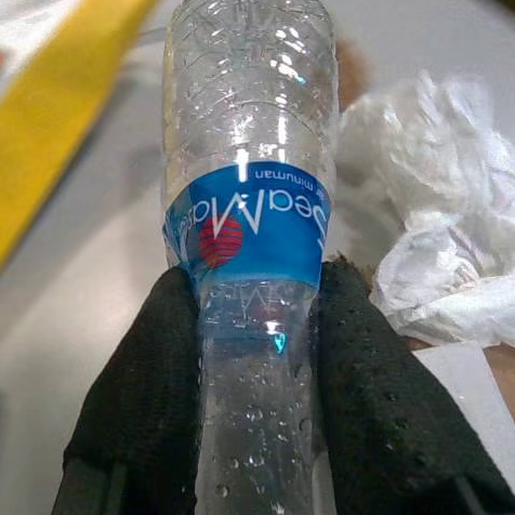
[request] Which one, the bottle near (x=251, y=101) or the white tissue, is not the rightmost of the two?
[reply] The bottle.
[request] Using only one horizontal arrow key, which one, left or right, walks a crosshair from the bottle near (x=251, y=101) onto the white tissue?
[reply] Right.
